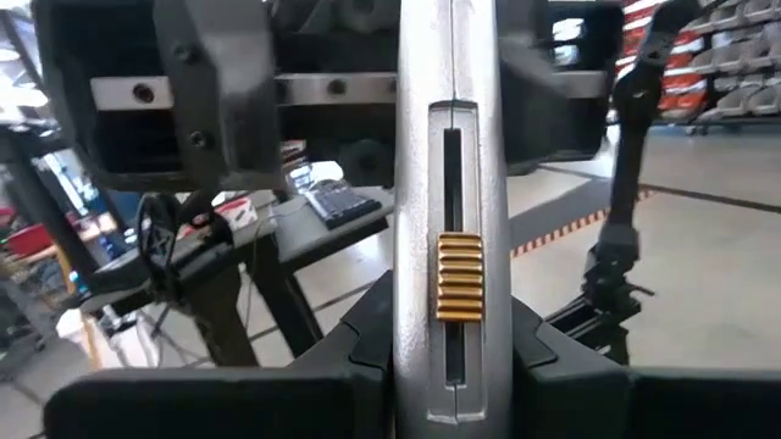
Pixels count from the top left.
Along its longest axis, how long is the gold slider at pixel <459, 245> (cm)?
1.4 centimeters
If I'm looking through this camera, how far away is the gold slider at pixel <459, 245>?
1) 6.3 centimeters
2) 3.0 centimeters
1) 6.3 centimeters
